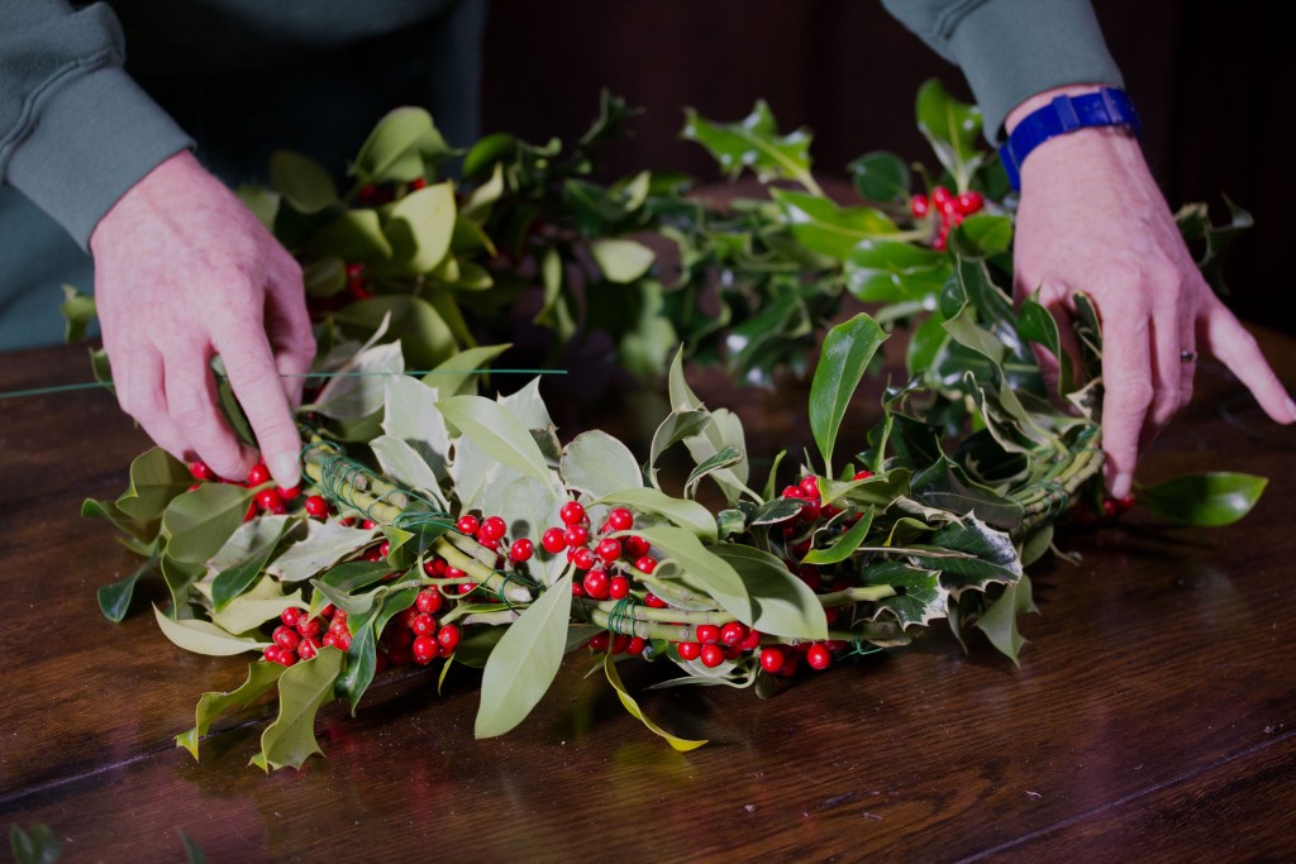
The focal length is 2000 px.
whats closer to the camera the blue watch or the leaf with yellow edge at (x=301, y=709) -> The leaf with yellow edge.
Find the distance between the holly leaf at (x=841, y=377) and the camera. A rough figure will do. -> 0.80 meters.
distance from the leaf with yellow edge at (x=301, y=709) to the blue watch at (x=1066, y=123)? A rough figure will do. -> 0.46 meters.
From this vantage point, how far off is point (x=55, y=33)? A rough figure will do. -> 0.94 meters.
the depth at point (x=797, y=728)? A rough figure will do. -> 0.79 meters.
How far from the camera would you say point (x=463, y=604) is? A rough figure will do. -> 0.79 meters.
